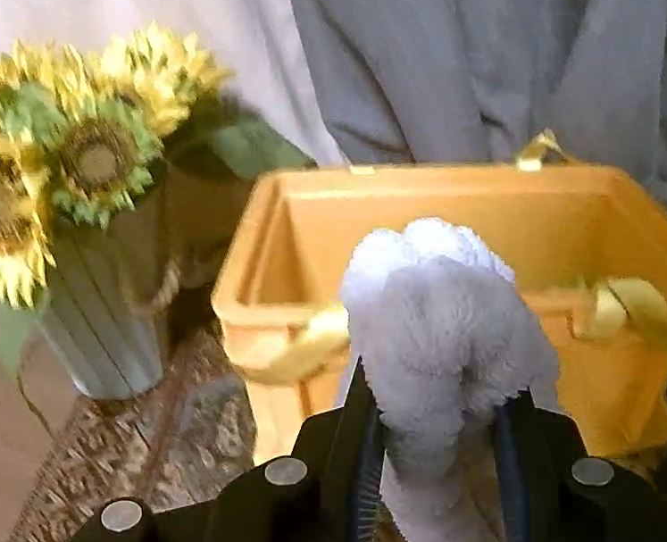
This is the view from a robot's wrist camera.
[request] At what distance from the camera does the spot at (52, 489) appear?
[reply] 34.3 cm
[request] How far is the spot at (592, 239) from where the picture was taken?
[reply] 42.8 cm
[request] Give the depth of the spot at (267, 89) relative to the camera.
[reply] 45.6 cm
